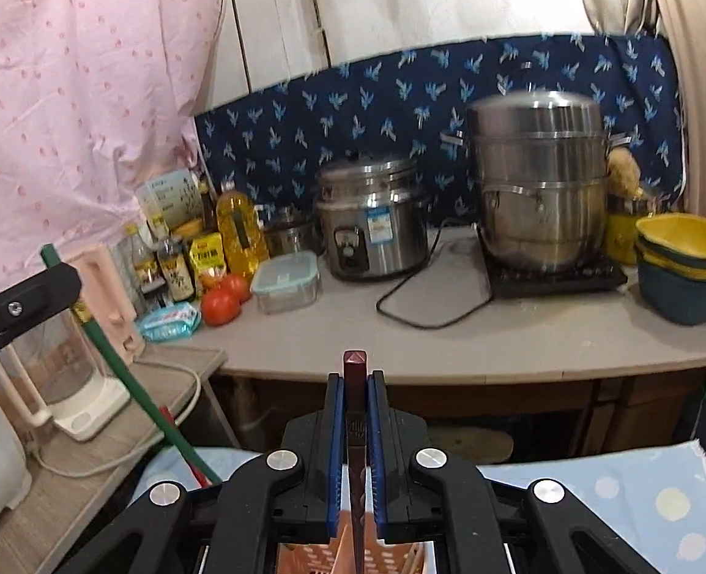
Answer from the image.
Q1. Work out how far the spot at <639, 532> is from the camera's viewpoint.
A1. About 0.24 m.

Q2. Is the spot at <256, 354> more in the foreground than the spot at <210, 457>? Return a boolean.
A2. False

Q3. Is the camera more than 0.5 m away from the spot at <350, 230>? Return a boolean.
A3. True

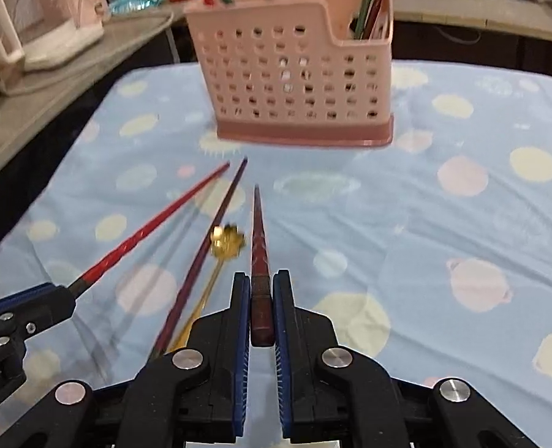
Q4. Work out how far the spot at <17, 98> is from the camera's viewpoint.
A4. About 0.47 m.

Q5. Is the spot at <211, 41> more in the foreground than the spot at <10, 405>? Return a boolean.
A5. False

Q6. Is the camera more than 0.7 m away from the spot at <356, 149>? Return a boolean.
A6. False

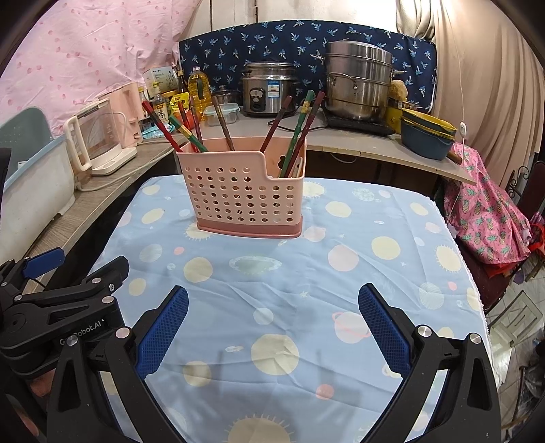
Q7. Work out how far the spot at <276, 169> is from the camera's viewpoint.
A7. About 0.33 m.

Q8. Is the spot at <239, 192> more in the foreground than the spot at <350, 228>? Return a boolean.
A8. True

Q9. Is the camera more than 0.48 m away from the spot at <379, 265>? Return a boolean.
A9. False

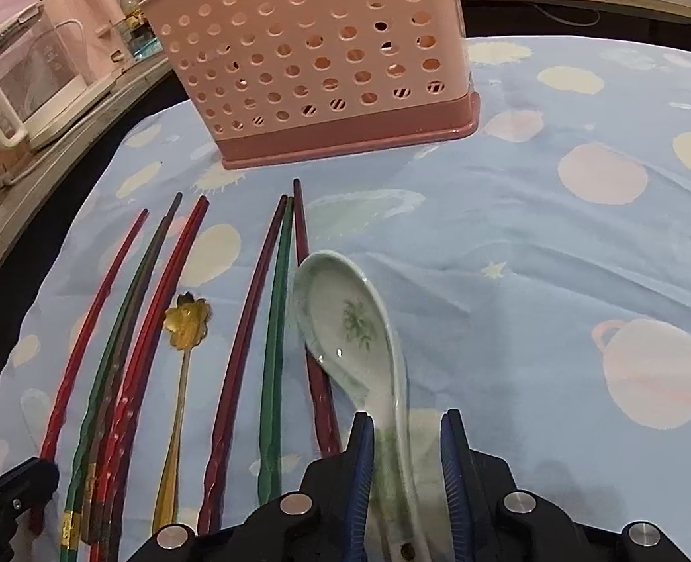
Q10. Work out how far the spot at <674, 504> is from the camera's viewpoint.
A10. About 0.08 m.

Q11. Is the spot at <163, 36> more in the foreground than the spot at <566, 341>? Return a boolean.
A11. False

Q12. Is the camera more than 0.5 m away from the spot at <667, 90>? Return a boolean.
A12. False

